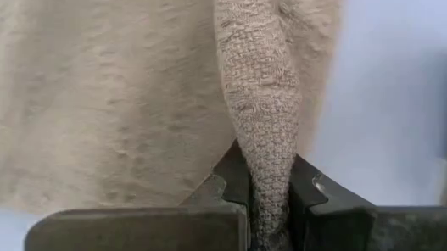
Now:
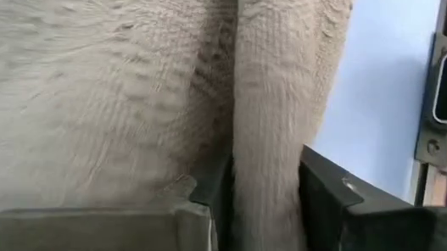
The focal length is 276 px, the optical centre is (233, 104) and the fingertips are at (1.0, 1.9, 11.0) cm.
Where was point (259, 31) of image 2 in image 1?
[236, 54]
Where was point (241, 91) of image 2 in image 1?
[233, 113]
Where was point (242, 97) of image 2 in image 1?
[235, 119]
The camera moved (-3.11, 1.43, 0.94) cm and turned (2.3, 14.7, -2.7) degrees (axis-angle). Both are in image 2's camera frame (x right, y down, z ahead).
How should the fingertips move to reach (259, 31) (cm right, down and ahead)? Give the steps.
Same point in image 1: (236, 54)
Lens distortion: small
Without the rotation = (236, 54) rotated by (-2.3, -14.7, 2.7) degrees = (166, 63)
Shift in x = 166 - 259 = -93 px
Pixels from centre = 166 - 233 = -67 px
Depth = (focal length × move right - pixels from centre × move ahead) / shift = (276 × (-3.11) - (-67) × 0.94) / (-93) = (-858.36 - (-62.98)) / (-93) = -795.38 / (-93) = 8.6 cm
Right of the camera = (x - centre x) × depth / focal length = (259 - 233) × 8.6 / 276 = 0.8 cm
Down from the camera = (y - centre y) × depth / focal length = (31 - 104) × 8.6 / 276 = -2.3 cm
From the fingertips = (right, down, depth) - fingertips = (0.8, -2.3, 8.6) - (1.0, 1.9, 11.0) = (-0.2, -4.2, -2.4) cm
If I closed now, would that point be between the fingertips? no
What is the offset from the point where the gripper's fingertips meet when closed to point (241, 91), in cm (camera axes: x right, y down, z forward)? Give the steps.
Same point in image 1: (233, 113)
Lens distortion: small
Without the rotation = (233, 113) rotated by (-2.3, -14.7, 2.7) degrees = (160, 123)
Shift in x = 160 - 241 = -81 px
Pixels from centre = 160 - 233 = -73 px
Depth = (focal length × move right - pixels from centre × move ahead) / shift = (276 × (-3.11) - (-73) × 0.94) / (-81) = (-858.36 - (-68.62)) / (-81) = -789.74 / (-81) = 9.7 cm
Right of the camera = (x - centre x) × depth / focal length = (241 - 233) × 9.7 / 276 = 0.3 cm
Down from the camera = (y - centre y) × depth / focal length = (91 - 104) × 9.7 / 276 = -0.5 cm
From the fingertips = (right, down, depth) - fingertips = (0.3, -0.5, 9.7) - (1.0, 1.9, 11.0) = (-0.7, -2.4, -1.3) cm
If I closed now, would that point be between the fingertips? no
